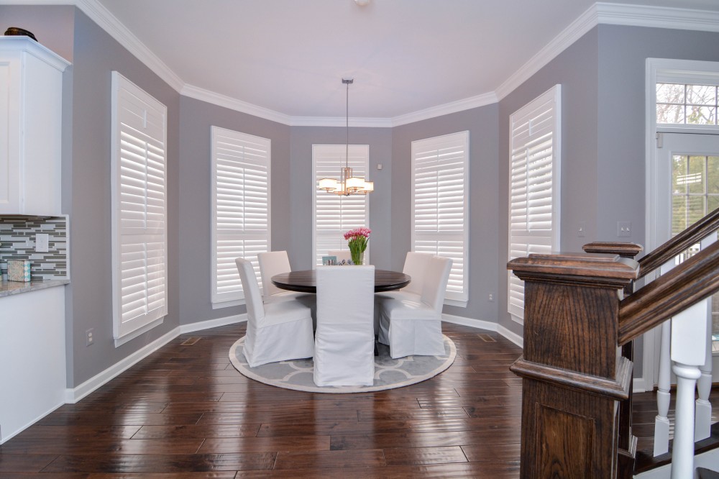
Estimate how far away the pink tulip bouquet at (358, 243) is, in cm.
361.1
